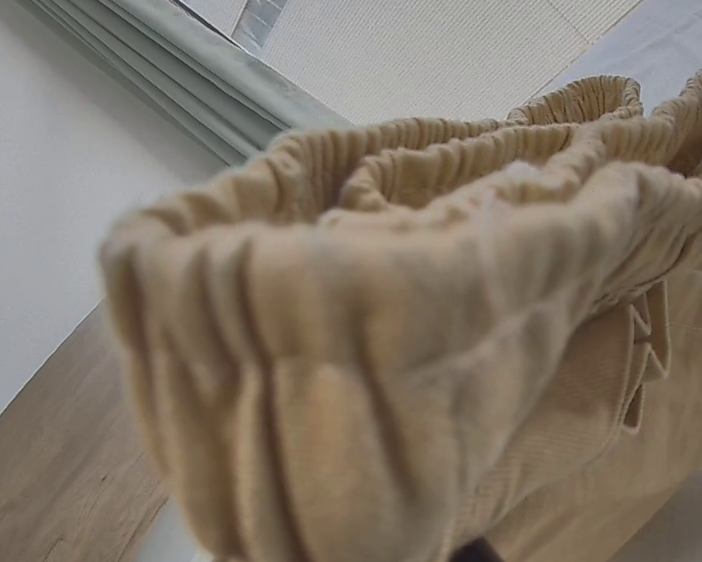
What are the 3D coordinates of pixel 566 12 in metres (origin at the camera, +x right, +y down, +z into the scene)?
(0.532, -0.640, 0.768)

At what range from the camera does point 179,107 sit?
1121mm

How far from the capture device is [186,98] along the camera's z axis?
1.09m

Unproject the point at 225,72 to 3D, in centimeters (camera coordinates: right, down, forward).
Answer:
(-36.4, -58.9, 102.5)

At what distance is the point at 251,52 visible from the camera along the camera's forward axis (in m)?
1.12

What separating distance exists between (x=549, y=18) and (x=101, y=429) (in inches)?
55.57

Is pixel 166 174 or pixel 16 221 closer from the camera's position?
pixel 16 221

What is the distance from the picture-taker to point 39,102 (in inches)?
40.06

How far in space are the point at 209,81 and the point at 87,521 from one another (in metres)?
1.15

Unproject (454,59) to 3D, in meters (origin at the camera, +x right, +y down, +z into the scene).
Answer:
(0.279, -0.584, 0.948)

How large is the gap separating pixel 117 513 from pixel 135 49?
125.1 centimetres

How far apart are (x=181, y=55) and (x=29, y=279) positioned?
75.4cm

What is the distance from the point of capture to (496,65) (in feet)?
3.02

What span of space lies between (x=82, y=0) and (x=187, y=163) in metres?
0.67

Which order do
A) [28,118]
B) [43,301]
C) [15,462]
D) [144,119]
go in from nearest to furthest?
[15,462], [43,301], [28,118], [144,119]

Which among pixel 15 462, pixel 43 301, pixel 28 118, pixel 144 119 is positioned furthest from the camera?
pixel 144 119

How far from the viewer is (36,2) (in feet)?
3.28

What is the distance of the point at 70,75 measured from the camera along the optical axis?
110.9 cm

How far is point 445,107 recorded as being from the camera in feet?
3.42

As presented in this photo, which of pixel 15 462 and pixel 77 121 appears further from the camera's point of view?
pixel 77 121

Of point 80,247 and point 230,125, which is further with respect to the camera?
point 230,125

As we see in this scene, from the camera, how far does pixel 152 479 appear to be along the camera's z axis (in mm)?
778

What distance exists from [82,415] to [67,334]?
0.21m
